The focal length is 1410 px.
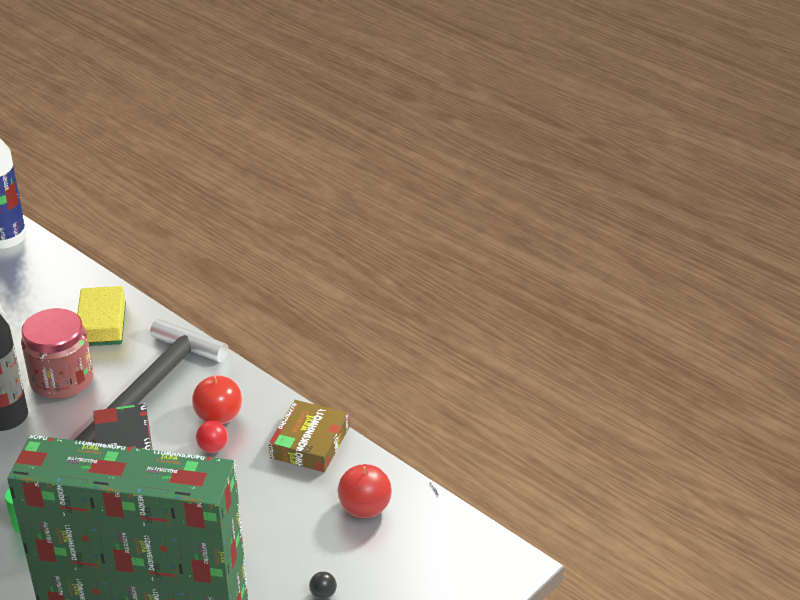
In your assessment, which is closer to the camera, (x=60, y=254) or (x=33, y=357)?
(x=33, y=357)

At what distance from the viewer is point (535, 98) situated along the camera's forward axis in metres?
3.825

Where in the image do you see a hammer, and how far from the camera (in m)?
(163, 364), 1.854 m

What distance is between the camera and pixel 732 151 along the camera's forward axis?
3.622 m

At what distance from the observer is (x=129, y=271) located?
321.2 centimetres

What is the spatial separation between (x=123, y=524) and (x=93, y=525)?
32mm

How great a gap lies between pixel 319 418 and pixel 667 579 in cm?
100.9

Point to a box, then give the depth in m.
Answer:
(309, 435), 1.746 m

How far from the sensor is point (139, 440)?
1664 millimetres

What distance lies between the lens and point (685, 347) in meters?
3.015

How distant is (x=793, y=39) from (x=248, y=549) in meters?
2.982

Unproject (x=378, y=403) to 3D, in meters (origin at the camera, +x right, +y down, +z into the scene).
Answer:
(-0.044, 0.211, 2.872)

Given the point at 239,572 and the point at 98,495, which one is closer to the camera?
the point at 98,495

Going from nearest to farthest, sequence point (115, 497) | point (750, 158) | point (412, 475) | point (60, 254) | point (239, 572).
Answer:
point (115, 497) → point (239, 572) → point (412, 475) → point (60, 254) → point (750, 158)

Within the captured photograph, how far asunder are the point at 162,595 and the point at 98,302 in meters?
0.625

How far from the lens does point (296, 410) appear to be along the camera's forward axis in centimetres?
178.1

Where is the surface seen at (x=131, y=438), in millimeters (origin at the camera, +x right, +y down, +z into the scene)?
(-318, 164, 1667)

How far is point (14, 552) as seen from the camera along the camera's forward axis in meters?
1.631

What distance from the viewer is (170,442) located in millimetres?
1774
